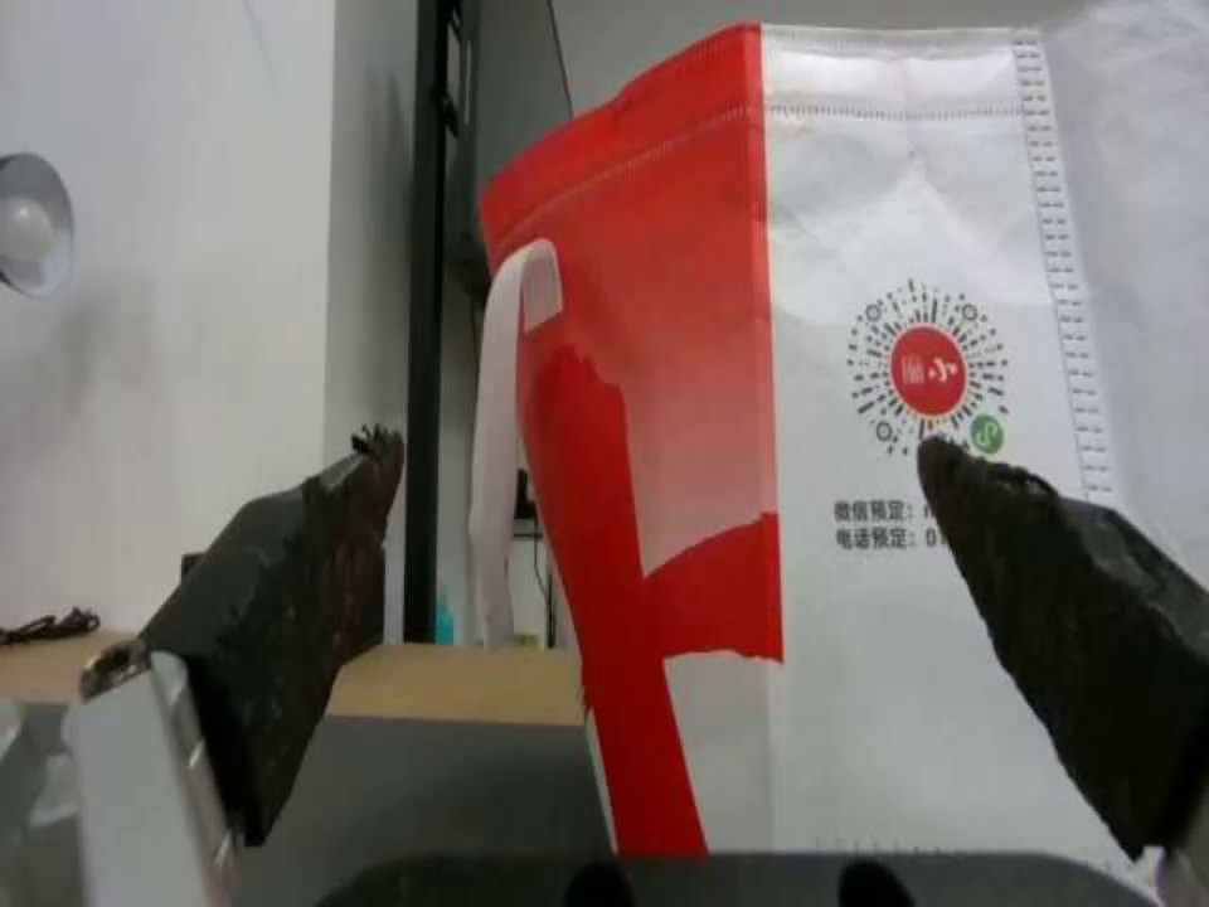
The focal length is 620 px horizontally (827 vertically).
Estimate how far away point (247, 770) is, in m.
0.07
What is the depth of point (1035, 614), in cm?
9.3
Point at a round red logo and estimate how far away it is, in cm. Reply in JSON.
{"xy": [926, 357], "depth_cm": 18.6}
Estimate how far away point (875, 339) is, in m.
0.19
